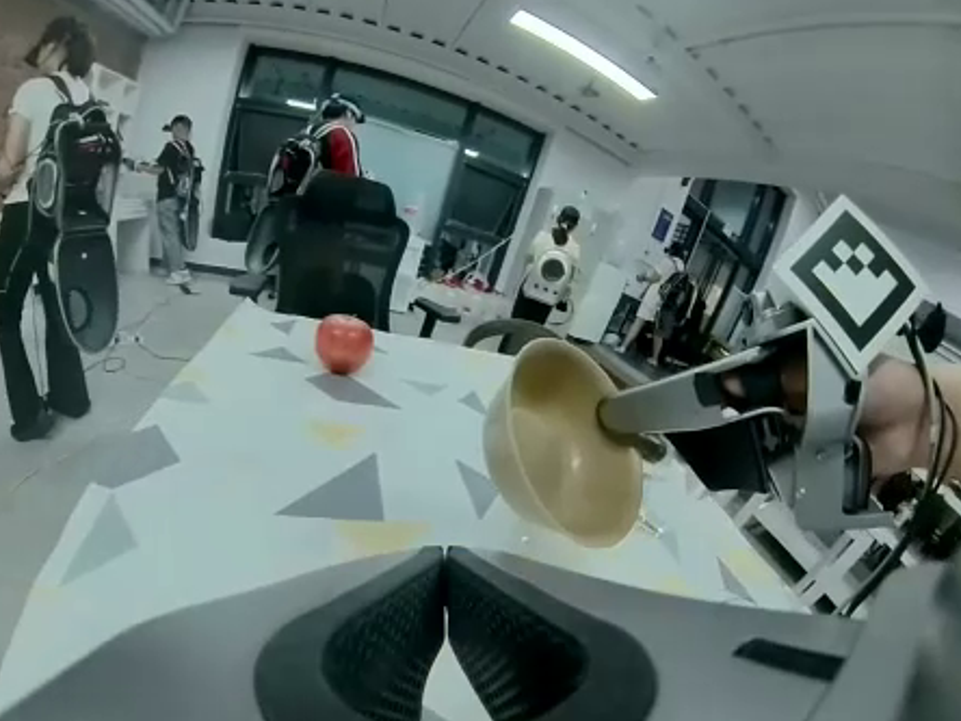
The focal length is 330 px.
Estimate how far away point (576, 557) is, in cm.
26.1
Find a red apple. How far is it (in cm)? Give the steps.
Position in the image: (340, 341)
Edge pixels: (345, 315), (345, 373)
Apparent span = 373 - 315 = 58 px
True span ≈ 7.7 cm
Depth = focal length × true span / apparent span = 330 × 7.7 / 58 = 43.8 cm
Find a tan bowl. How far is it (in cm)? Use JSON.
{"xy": [557, 468], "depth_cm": 19.7}
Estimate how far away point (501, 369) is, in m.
0.636
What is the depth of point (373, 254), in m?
1.187
